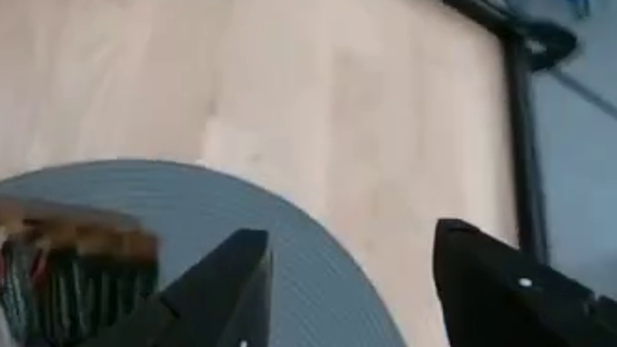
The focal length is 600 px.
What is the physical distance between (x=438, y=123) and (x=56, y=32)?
0.292 meters

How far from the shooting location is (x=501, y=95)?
0.550 metres

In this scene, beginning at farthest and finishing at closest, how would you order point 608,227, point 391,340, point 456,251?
point 608,227, point 391,340, point 456,251

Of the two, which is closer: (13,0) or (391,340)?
(13,0)

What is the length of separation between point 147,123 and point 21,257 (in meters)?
0.127

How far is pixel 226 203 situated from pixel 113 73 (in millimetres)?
95

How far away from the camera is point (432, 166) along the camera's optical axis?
466 mm

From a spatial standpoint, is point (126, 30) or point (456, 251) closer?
point (456, 251)

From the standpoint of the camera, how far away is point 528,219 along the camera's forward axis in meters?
0.508

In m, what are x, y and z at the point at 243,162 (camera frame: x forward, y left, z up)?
(0.363, 0.038, 0.007)

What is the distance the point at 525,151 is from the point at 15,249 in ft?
1.415

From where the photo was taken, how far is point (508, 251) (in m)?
0.095

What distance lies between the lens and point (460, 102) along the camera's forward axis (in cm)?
51.2

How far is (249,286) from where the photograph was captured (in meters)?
0.081

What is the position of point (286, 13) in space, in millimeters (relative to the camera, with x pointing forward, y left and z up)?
(418, 15, 111)

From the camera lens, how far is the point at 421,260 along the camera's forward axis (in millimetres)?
429

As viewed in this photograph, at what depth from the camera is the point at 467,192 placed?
1.583 ft

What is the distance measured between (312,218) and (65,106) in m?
0.158

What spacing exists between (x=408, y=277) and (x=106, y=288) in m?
0.239

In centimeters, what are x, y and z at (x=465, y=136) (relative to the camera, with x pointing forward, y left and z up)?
(50.1, -13.0, 3.1)

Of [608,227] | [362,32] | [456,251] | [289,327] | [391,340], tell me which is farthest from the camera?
[608,227]

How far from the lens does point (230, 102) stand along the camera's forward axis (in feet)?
1.211

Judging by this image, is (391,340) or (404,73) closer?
(391,340)
